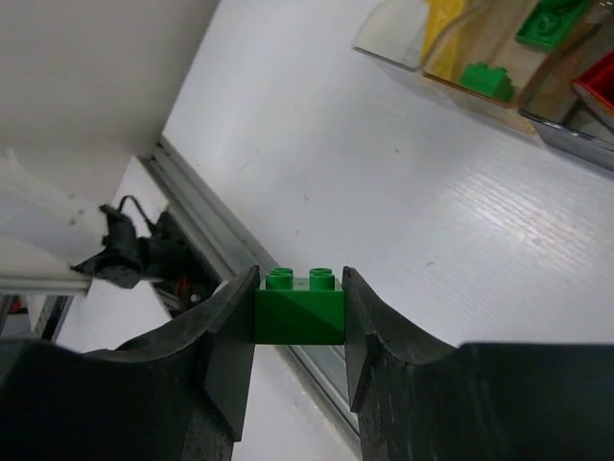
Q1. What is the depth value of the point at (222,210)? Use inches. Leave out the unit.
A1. 20.8

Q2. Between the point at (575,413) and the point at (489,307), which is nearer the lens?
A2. point at (575,413)

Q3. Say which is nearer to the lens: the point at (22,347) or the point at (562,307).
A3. point at (22,347)

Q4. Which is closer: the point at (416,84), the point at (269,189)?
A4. point at (416,84)

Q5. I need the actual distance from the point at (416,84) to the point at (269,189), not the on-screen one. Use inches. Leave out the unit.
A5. 8.3

